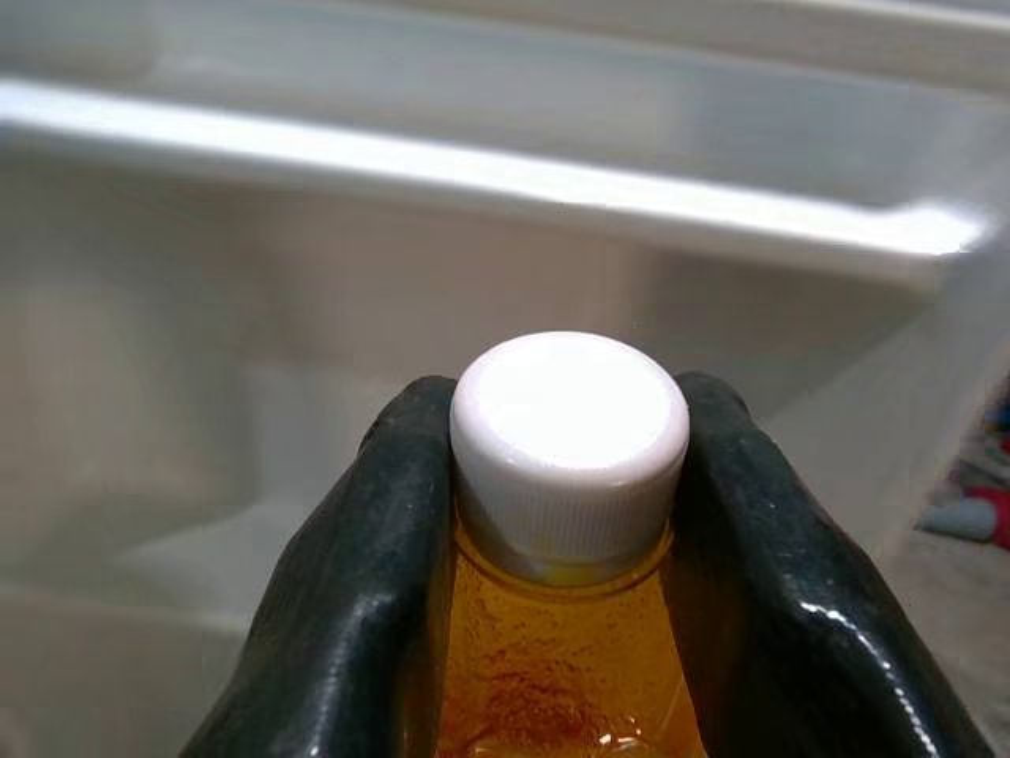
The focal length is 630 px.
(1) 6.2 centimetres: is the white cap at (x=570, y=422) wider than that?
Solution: no
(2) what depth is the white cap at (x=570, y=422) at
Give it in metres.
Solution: 0.072
